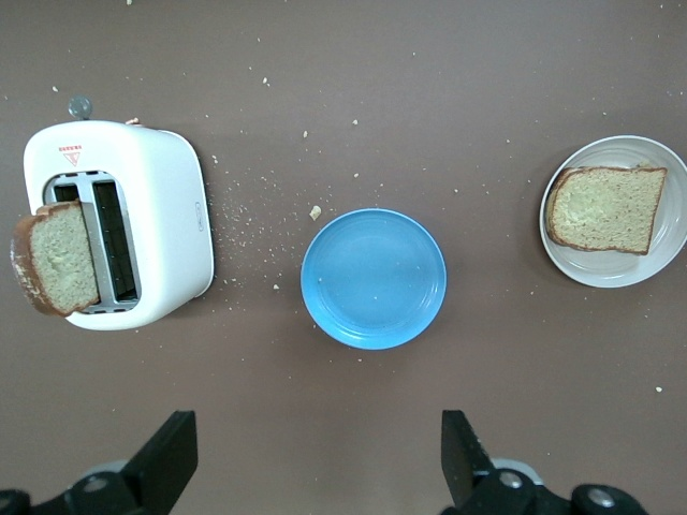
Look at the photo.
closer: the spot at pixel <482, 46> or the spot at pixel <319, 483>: The spot at pixel <482, 46>.
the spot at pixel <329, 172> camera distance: 56.7 cm.
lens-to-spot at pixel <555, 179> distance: 54.6 cm.
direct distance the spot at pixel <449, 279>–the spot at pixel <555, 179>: 19.2 cm.
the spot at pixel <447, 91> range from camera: 54.0 cm.
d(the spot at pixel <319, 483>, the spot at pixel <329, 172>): 48.6 cm.
